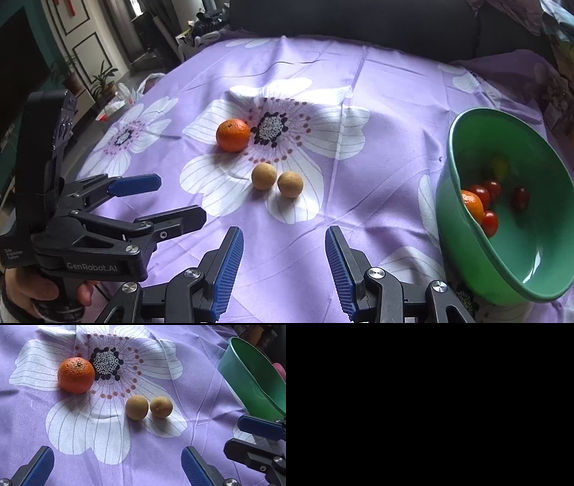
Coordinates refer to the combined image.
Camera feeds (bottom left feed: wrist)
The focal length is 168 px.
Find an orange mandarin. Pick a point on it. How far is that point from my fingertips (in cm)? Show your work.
Where the fingertips would meet: at (119, 446), depth ~ 13.1 cm
Orange mandarin: at (76, 375), depth ~ 16.7 cm
Forward = object depth - fingertip depth = 16.7 - 13.1 = 3.6 cm
Right of the fingertips ~ -4.5 cm
Down from the fingertips ~ -6.2 cm
Distance = sqrt(forward**2 + right**2 + down**2) = sqrt(3.6**2 + (-4.5)**2 + (-6.2)**2) = 8.5 cm
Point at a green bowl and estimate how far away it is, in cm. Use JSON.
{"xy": [256, 387], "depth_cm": 18.2}
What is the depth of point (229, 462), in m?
0.163
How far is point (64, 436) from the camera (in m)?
0.146
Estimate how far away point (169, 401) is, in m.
0.189
